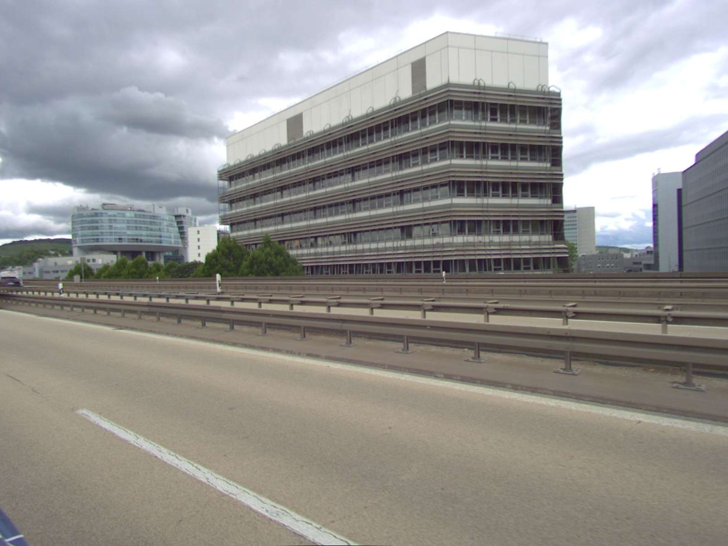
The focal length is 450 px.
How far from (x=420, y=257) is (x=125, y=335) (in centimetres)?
4253

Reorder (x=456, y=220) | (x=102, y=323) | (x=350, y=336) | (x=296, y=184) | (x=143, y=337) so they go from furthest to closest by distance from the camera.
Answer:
1. (x=296, y=184)
2. (x=456, y=220)
3. (x=102, y=323)
4. (x=143, y=337)
5. (x=350, y=336)

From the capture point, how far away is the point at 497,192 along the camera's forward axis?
175 feet

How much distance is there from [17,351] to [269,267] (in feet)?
120

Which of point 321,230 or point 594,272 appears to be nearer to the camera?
point 594,272

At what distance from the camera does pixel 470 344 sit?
26.2ft

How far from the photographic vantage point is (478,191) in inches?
2061

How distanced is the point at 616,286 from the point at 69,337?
19.2m

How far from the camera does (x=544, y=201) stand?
2169 inches

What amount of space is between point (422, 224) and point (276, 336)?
43508 mm

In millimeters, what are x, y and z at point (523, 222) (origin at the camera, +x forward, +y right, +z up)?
(54732, 18764, 5783)

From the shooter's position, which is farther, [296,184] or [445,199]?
[296,184]

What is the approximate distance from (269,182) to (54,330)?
64.6 m

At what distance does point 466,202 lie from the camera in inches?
2040

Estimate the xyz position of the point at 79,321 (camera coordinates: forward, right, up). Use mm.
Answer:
(15704, -10171, -1693)

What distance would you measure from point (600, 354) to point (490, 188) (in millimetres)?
48997

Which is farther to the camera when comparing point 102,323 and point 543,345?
point 102,323

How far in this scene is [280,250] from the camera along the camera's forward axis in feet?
155

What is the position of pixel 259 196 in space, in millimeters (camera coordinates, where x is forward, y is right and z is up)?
(78683, -18462, 13097)

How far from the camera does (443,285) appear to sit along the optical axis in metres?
23.4

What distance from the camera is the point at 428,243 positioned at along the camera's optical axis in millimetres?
53491

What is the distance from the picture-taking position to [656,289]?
17.9 metres

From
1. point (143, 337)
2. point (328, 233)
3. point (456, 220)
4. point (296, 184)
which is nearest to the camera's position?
point (143, 337)
